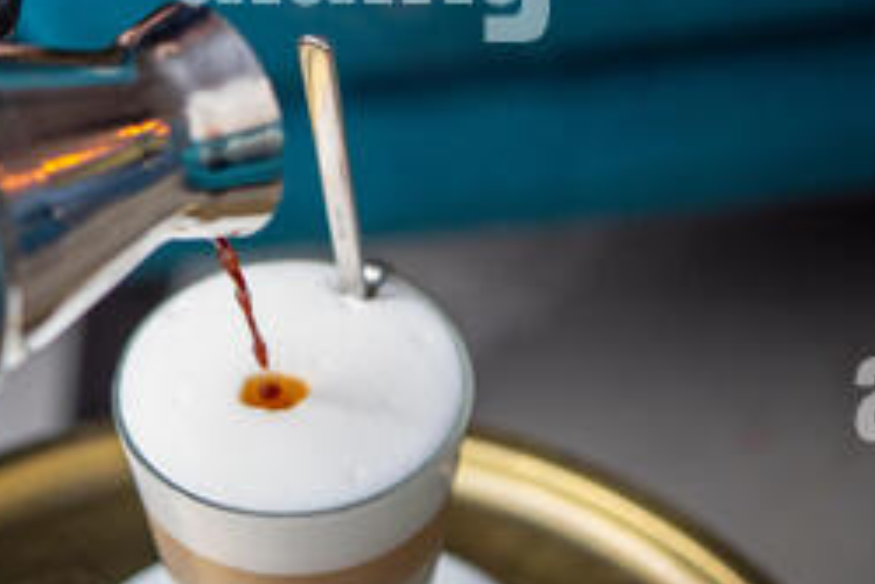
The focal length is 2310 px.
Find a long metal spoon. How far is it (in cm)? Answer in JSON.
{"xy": [334, 166], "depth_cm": 51.3}
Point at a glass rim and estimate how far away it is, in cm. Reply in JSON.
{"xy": [320, 508], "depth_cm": 49.6}
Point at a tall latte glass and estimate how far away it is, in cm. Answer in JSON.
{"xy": [299, 494], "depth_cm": 49.8}
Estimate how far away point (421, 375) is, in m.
0.521
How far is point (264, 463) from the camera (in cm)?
50.3
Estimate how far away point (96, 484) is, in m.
0.682
